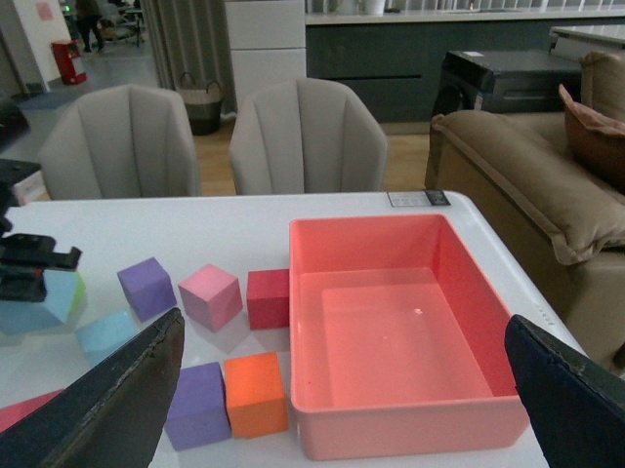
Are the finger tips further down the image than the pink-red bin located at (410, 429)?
No
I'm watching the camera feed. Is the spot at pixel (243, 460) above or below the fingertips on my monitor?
Below
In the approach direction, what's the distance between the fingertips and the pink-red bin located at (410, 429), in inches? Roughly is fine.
Around 6 inches
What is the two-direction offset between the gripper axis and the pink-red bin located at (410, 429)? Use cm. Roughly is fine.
Right: 9 centimeters and down: 27 centimeters
